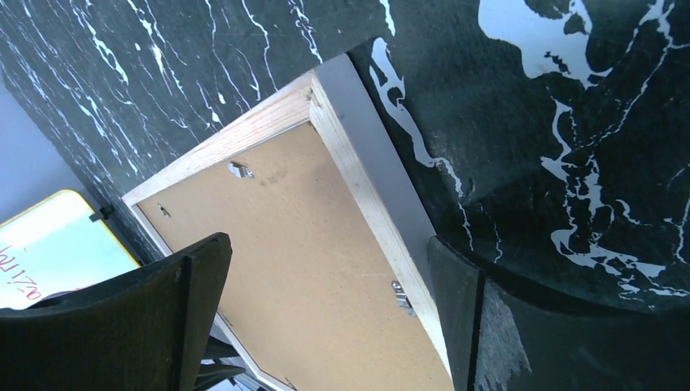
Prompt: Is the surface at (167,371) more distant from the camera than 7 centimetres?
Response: Yes

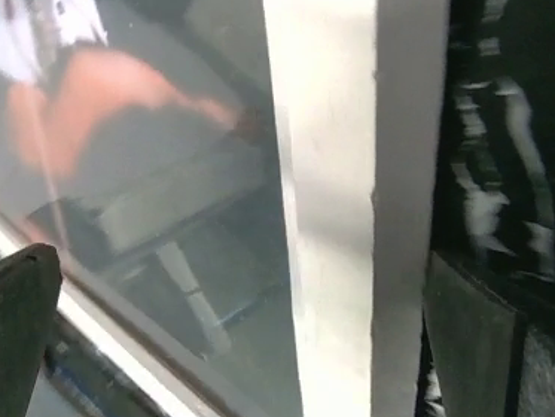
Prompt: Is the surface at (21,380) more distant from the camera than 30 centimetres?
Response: No

